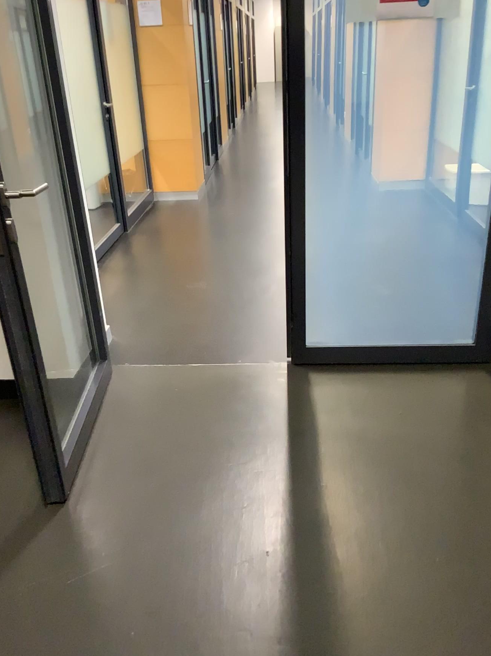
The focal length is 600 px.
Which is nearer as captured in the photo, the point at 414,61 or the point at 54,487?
the point at 54,487

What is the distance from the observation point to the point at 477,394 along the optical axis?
101 inches

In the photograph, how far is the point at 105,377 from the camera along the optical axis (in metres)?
2.71

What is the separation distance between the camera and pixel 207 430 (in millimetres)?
2401

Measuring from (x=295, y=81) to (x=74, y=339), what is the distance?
1.45 meters

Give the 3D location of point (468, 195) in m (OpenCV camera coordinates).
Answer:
(0.91, -0.54, 2.44)

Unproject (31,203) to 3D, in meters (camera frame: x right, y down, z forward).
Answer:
(-0.83, -0.48, 2.32)

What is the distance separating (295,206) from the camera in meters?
2.50

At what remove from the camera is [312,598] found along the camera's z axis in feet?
5.46

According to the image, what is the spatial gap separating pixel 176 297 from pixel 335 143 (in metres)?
1.58

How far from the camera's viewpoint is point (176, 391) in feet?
8.78

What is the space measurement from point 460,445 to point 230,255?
2.49 metres

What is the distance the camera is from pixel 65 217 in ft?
7.94

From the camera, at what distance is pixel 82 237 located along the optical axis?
2.55 metres

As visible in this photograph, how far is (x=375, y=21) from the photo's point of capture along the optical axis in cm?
220

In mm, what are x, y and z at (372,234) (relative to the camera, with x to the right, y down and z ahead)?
(540, -396, 2549)

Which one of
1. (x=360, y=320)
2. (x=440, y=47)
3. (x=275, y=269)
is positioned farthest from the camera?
(x=275, y=269)

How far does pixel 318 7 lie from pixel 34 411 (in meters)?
1.73

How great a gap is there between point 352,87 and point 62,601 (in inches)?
79.6

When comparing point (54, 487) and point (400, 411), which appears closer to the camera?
point (54, 487)

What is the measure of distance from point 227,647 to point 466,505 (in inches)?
35.3

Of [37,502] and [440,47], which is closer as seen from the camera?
[37,502]

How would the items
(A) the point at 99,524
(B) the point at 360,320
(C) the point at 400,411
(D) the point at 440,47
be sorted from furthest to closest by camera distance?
(B) the point at 360,320 → (C) the point at 400,411 → (D) the point at 440,47 → (A) the point at 99,524
